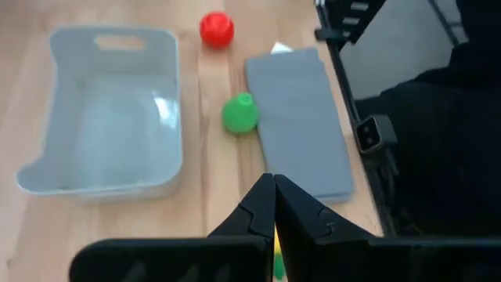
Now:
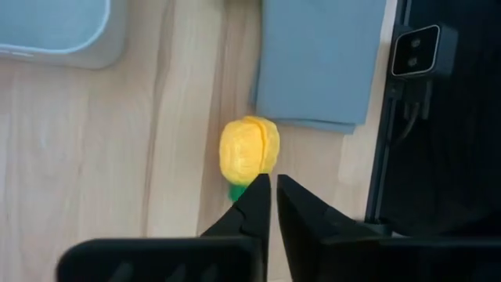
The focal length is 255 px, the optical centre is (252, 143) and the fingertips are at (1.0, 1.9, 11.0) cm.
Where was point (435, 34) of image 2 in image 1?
[373, 120]
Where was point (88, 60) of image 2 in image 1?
[166, 189]
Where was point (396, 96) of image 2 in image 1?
[374, 166]
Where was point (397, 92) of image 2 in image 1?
[373, 163]
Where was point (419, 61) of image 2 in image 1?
[373, 139]
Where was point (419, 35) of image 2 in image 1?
[366, 124]
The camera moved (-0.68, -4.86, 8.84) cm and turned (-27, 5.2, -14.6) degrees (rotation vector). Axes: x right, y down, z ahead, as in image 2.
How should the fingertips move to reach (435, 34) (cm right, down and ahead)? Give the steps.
Match in image 1: (373, 120)
Lens distortion: small
With the camera's turn undone = (373, 120) rotated by (27, -5.2, 14.6) degrees = (378, 23)
Disparity in x = 378 - 435 = -57 px
Pixels from centre = 378 - 252 = 126 px
Depth = (focal length · move right - pixels from centre · move ahead) / disparity = (255 · (-0.68) - 126 · 8.84) / (-57) = (-173.4 - 1113.84) / (-57) = -1287.24 / (-57) = 22.6 cm
Right of the camera ≈ 16.5 cm
Down from the camera ≈ -9.8 cm
Offset = (right, down, depth) - fingertips = (16.5, -9.8, 22.6) - (1.0, 1.9, 11.0) = (15.5, -11.7, 11.6) cm
Between the fingers? no
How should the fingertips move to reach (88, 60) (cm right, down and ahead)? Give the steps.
Match in image 1: (166, 189)
Lens distortion: small
With the camera's turn undone = (166, 189) rotated by (27, -5.2, 14.6) degrees = (141, 38)
Disparity in x = 141 - 88 = 53 px
Pixels from centre = 141 - 252 = -111 px
Depth = (focal length · move right - pixels from centre · move ahead) / disparity = (255 · (-0.68) - (-111) · 8.84) / 53 = (-173.4 - (-981.24)) / 53 = 807.84 / 53 = 15.2 cm
Right of the camera = (x - centre x) · depth / focal length = (88 - 252) · 15.2 / 255 = -9.8 cm
Down from the camera = (y - centre y) · depth / focal length = (60 - 143) · 15.2 / 255 = -4.9 cm
Offset = (right, down, depth) - fingertips = (-9.8, -4.9, 15.2) - (1.0, 1.9, 11.0) = (-10.8, -6.8, 4.2) cm
Between the fingers? no
